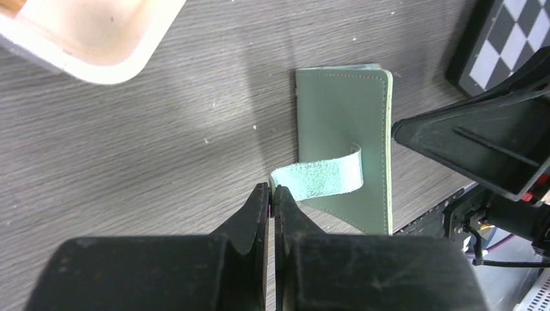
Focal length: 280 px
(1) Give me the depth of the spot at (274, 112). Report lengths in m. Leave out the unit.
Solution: 0.198
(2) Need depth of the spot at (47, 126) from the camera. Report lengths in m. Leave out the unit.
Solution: 0.138
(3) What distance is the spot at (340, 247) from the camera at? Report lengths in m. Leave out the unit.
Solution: 0.033
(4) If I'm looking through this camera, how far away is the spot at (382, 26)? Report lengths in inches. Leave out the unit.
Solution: 8.8
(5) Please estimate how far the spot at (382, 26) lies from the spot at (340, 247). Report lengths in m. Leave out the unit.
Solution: 0.237
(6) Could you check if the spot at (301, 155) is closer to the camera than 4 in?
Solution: Nope
